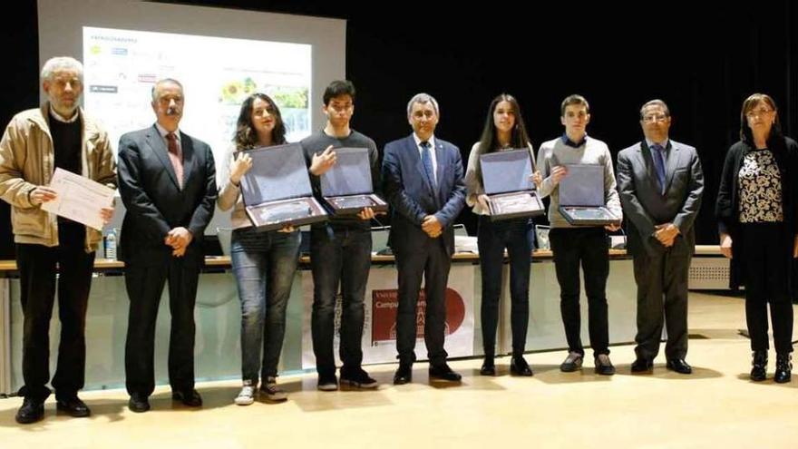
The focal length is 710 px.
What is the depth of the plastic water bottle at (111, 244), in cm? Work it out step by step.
Edges: (110, 228), (110, 260)
Real size: about 20.1 cm
Apparent size = 260 - 228 = 32 px
Depth = focal length * real size / apparent size = 710 * 20.1 / 32 = 446.0 cm
